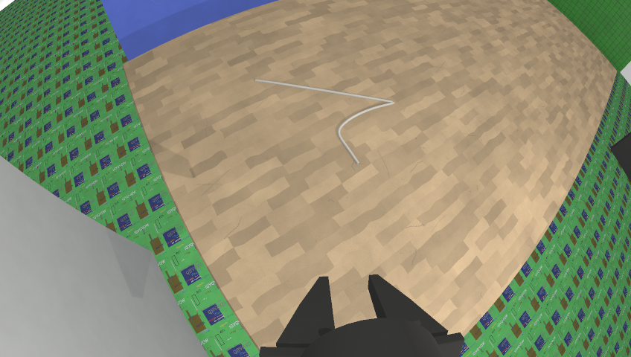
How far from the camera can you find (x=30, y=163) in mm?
1034

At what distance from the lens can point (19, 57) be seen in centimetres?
137.4

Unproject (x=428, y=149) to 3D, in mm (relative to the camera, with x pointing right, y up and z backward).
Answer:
(139, 35, -340)

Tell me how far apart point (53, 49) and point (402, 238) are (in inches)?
99.24

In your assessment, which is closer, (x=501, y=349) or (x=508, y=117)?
(x=508, y=117)

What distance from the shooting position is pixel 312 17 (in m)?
0.435

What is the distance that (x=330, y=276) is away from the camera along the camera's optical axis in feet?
0.879

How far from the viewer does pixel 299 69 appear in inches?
14.86

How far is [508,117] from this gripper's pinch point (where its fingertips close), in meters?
0.389

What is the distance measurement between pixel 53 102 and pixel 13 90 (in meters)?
0.641

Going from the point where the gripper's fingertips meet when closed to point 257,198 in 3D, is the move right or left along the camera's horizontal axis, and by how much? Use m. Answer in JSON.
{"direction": "left", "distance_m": 0.078}

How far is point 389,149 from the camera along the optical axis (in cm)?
33.5

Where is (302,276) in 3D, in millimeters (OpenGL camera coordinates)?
(-12, -92, -266)

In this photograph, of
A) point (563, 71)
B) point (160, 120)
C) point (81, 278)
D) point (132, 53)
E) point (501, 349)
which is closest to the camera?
point (160, 120)

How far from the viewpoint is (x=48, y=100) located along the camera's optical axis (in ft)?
3.960

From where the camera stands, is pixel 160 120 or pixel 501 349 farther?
pixel 501 349

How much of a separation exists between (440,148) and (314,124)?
0.159 m

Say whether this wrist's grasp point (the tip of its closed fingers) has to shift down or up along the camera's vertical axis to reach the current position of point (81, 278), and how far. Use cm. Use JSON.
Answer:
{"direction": "down", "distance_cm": 13.1}

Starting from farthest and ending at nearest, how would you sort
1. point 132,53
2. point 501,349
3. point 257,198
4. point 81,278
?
point 501,349
point 132,53
point 81,278
point 257,198

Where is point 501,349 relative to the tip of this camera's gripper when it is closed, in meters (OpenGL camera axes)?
(0.739, -0.637, -0.720)

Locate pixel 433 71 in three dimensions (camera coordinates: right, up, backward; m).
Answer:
(0.181, 0.165, -0.406)

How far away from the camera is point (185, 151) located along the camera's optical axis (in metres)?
0.310

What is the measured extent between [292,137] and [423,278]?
207mm

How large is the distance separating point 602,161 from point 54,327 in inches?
106.96

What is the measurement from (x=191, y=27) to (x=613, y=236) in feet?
7.850

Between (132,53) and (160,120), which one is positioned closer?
(160,120)

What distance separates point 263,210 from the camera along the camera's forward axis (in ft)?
0.952
